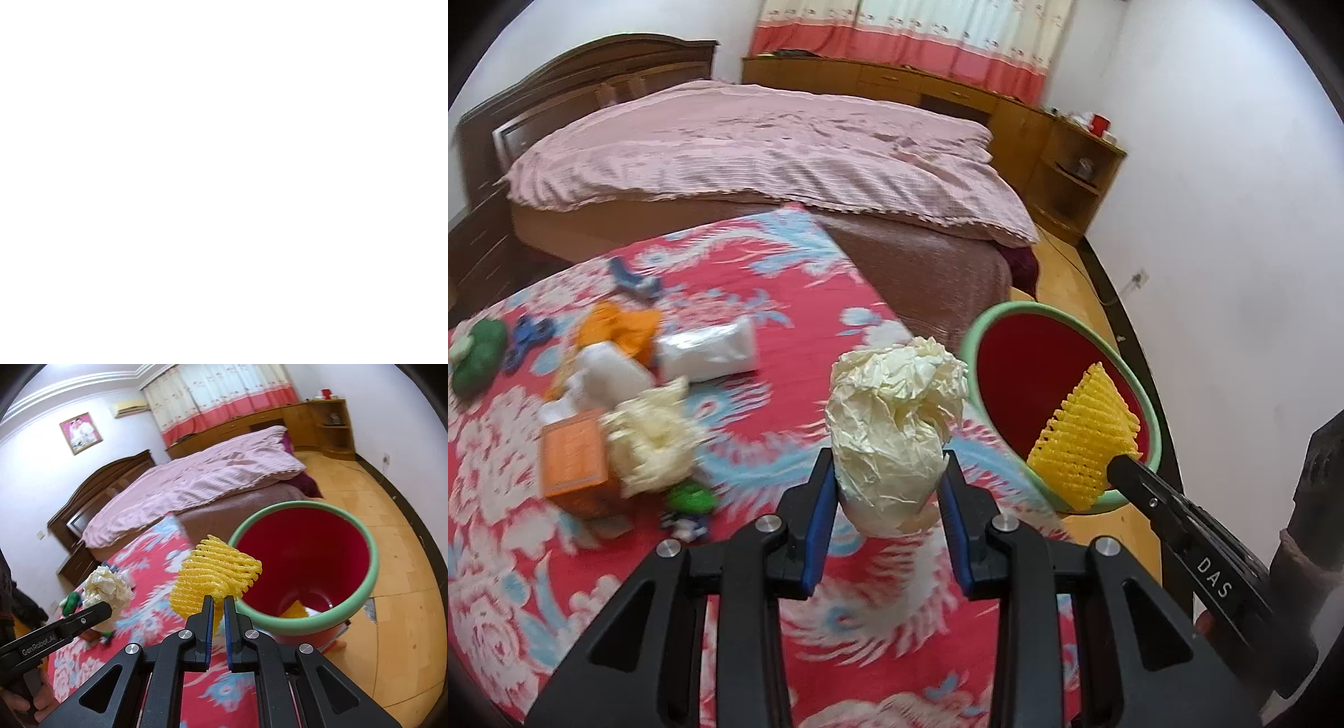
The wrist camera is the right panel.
Input: Please tell me the depth of the red flowered tablecloth located at (x=796, y=348) as seen from the camera.
[A] 24.6 centimeters
[B] 43.3 centimeters
Output: A
Input: Compare the depth of the crumpled cream paper ball located at (x=894, y=425) and the pink-covered bed located at (x=762, y=151); which is closer to the camera?
[A] the pink-covered bed
[B] the crumpled cream paper ball
Output: B
Input: how far away is the white tissue pack located at (x=708, y=351) from the camera in this shot
[A] 6.1 centimeters
[B] 11.0 centimeters
[C] 19.8 centimeters
[D] 3.4 centimeters
Output: C
Input: What distance is there between the surface at (x=1080, y=289) and the red flowered tablecloth located at (x=796, y=348)?
[A] 352.3 centimeters
[B] 95.3 centimeters
[C] 183.3 centimeters
Output: C
Input: how far the white tissue pack located at (x=708, y=351) from the pink-covered bed located at (x=762, y=151)
[A] 39.5 centimeters
[B] 69.0 centimeters
Output: B
Input: Guess how far the surface at (x=1080, y=289) is from the lens.
[A] 164.9 centimeters
[B] 111.6 centimeters
[C] 75.5 centimeters
Output: A
Input: What depth does the camera see the surface at (x=1160, y=242) at?
[A] 115.0 centimeters
[B] 68.9 centimeters
Output: A
Input: Which of these is closer to the viewer: the surface at (x=1137, y=228) or the surface at (x=919, y=401)?
[A] the surface at (x=919, y=401)
[B] the surface at (x=1137, y=228)
Output: A
